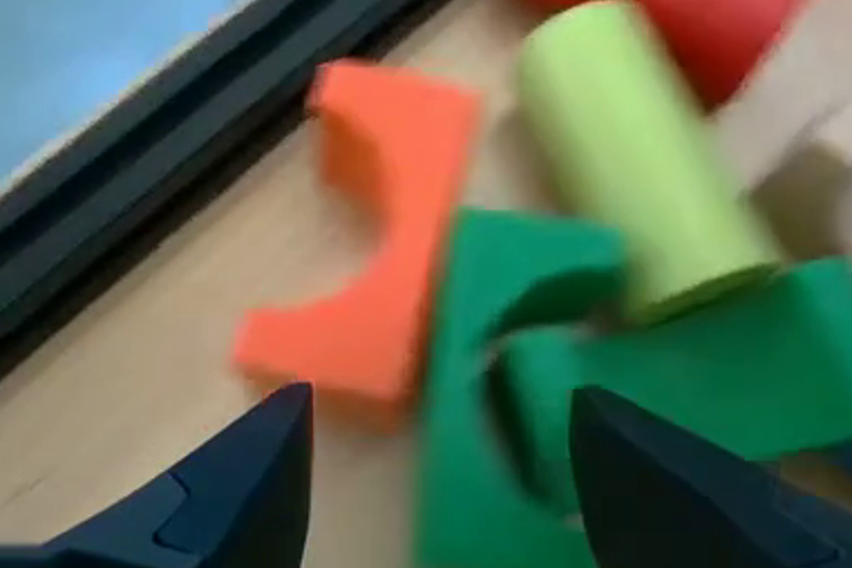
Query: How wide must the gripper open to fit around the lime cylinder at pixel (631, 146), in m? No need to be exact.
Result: 0.03 m
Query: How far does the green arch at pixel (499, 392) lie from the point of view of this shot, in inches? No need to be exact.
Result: 5 in
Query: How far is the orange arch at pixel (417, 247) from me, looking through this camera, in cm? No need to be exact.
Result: 12 cm
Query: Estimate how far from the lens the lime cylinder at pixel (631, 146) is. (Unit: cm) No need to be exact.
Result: 13 cm
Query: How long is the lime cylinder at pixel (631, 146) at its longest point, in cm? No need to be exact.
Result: 6 cm
